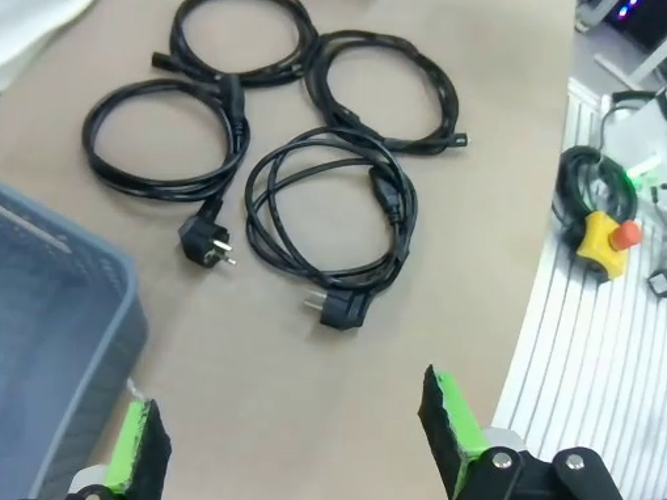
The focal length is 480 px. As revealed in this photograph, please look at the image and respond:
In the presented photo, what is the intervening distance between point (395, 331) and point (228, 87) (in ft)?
0.901

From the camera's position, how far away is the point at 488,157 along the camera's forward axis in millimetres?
509

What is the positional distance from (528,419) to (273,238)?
419mm

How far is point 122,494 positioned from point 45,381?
309 millimetres

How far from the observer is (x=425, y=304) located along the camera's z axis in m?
0.430

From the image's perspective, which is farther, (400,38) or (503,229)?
(400,38)

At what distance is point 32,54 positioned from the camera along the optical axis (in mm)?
427

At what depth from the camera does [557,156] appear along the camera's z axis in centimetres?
54.1

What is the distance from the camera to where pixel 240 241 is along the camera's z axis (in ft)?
1.348

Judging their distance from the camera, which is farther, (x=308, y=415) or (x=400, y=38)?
(x=400, y=38)

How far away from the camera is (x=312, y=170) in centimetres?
44.5

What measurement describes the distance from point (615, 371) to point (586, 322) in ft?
0.306

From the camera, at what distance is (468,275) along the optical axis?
45.1 centimetres

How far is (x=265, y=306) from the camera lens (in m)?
0.396

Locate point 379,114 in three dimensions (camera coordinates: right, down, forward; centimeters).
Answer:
(5.0, -14.5, 49.4)

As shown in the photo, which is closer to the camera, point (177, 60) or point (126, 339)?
point (126, 339)

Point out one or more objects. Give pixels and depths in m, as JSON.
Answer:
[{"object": "coils", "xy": [326, 215], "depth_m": 0.438}]

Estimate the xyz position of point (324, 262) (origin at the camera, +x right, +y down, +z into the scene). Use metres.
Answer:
(-0.008, 0.011, 0.421)
